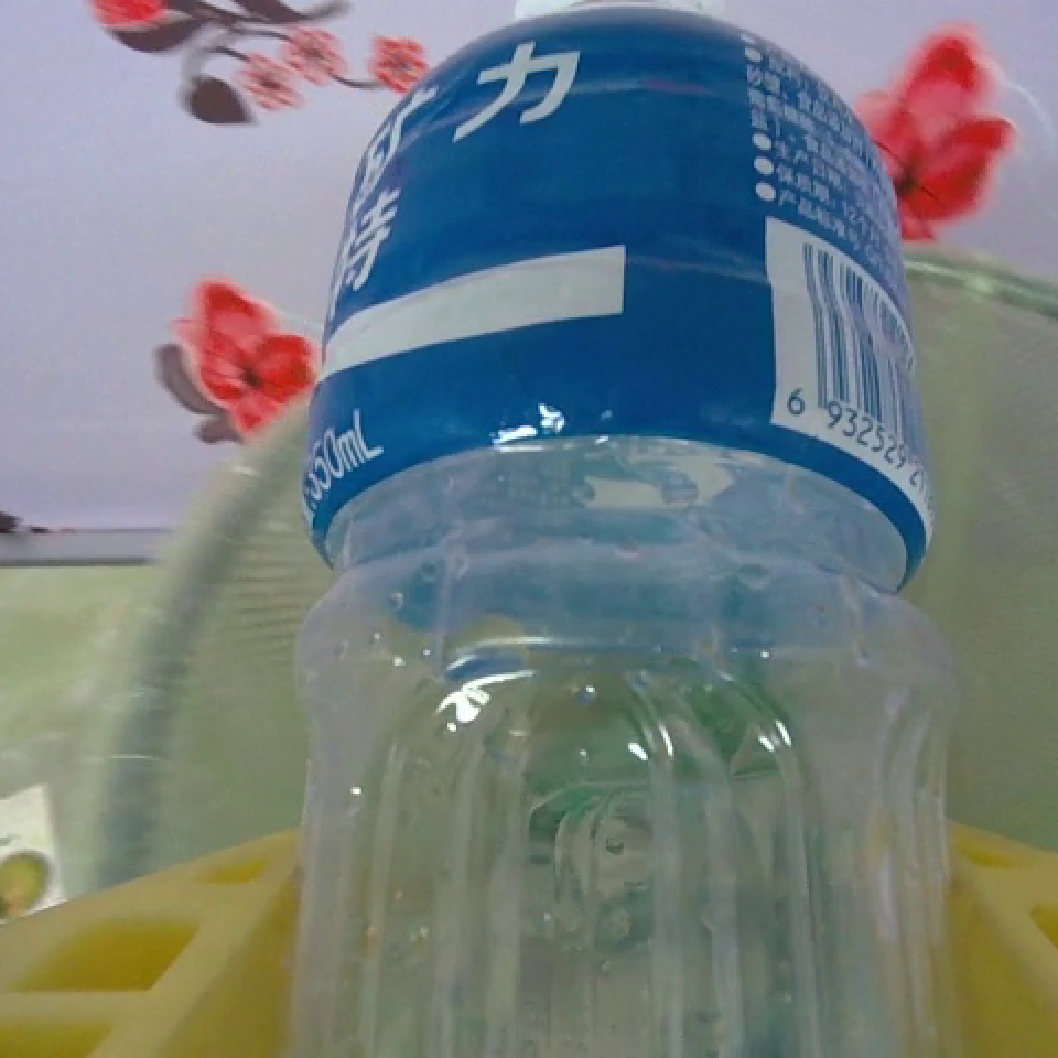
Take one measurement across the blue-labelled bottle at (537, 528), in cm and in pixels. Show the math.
Actual span ≈ 6.4 cm
Edge pixels: (312, 527), (929, 531)
Apparent span = √((929 − 312)² + (531 − 527)²) = 617 px
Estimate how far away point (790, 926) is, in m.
0.065
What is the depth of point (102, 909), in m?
0.073
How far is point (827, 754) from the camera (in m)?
0.070
